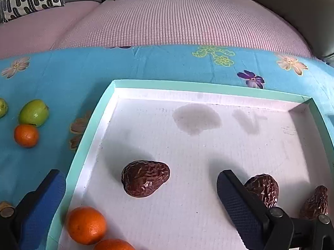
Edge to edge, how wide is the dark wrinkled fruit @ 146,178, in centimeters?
~4.4 centimeters
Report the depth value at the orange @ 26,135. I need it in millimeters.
~223 millimeters
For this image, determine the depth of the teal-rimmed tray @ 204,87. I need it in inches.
~9.4 inches
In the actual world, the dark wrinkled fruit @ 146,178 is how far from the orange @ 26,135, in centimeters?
~16.8 centimeters
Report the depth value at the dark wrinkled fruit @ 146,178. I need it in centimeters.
~16.2 centimeters
